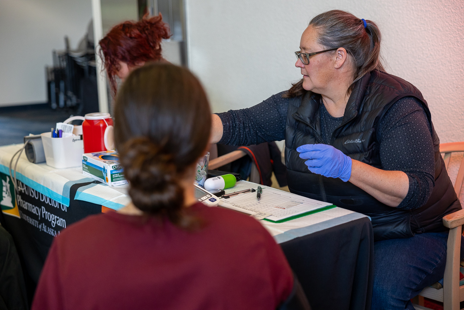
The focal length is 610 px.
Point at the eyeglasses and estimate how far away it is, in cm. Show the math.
Location: (307, 55)
Endpoints: (296, 58), (338, 49)
Size in pixels = sqrt((338 - 296)^2 + (58 - 49)^2) = 43 px
True size: about 12.0 cm
Distance from the camera = focal length * true size / size in pixels = 610 * 12.0 / 43 = 170.2 cm
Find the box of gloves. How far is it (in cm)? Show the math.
Location: (104, 167)
Endpoints: (82, 156), (127, 181)
Size in pixels = sqrt((127 - 82)^2 + (181 - 156)^2) = 51 px
True size: about 14.1 cm
Distance from the camera = focal length * true size / size in pixels = 610 * 14.1 / 51 = 168.6 cm
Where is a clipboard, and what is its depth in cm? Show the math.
Location: (274, 205)
Endpoints: (219, 202), (334, 207)
Size in pixels = sqrt((334 - 219)^2 + (207 - 202)^2) = 115 px
True size: about 28.4 cm
Distance from the camera = focal length * true size / size in pixels = 610 * 28.4 / 115 = 150.6 cm
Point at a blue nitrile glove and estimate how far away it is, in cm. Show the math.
Location: (326, 161)
Endpoints: (297, 148), (350, 172)
Size in pixels = sqrt((350 - 297)^2 + (172 - 148)^2) = 58 px
True size: about 14.7 cm
Distance from the camera = focal length * true size / size in pixels = 610 * 14.7 / 58 = 154.6 cm
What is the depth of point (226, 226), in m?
1.043
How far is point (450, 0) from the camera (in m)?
1.963
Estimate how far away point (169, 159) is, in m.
1.000
